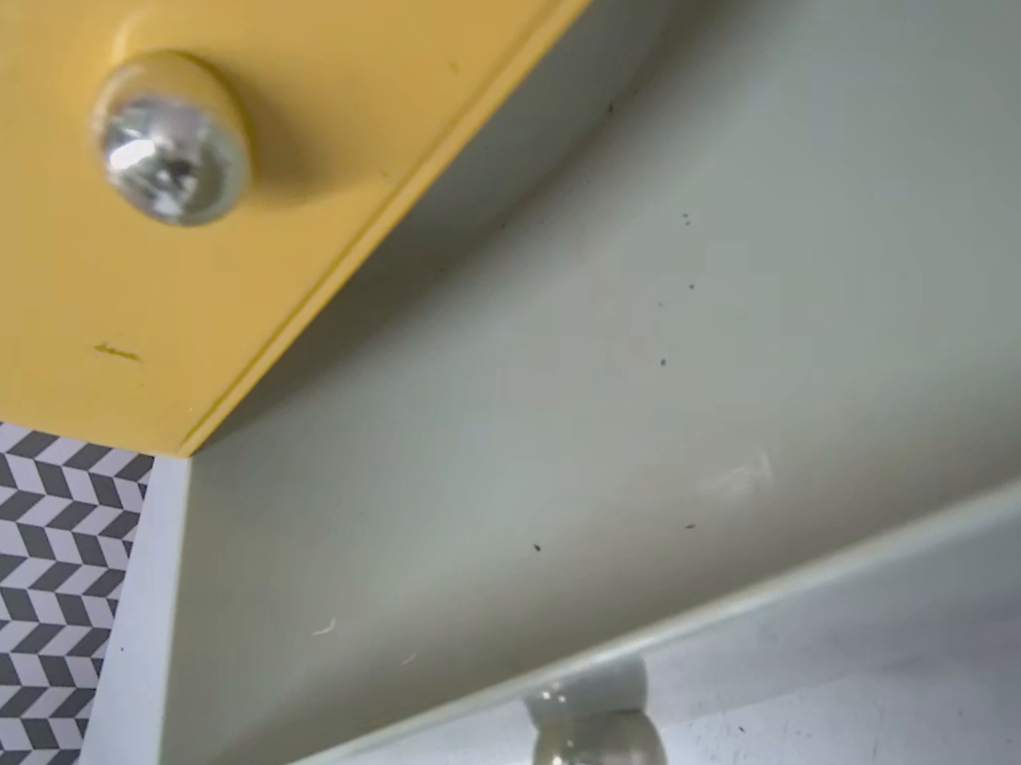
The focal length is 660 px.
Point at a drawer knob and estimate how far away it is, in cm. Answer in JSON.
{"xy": [166, 120], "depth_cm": 7.9}
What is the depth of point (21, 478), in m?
0.54
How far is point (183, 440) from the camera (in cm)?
16.4
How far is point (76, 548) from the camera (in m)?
0.57
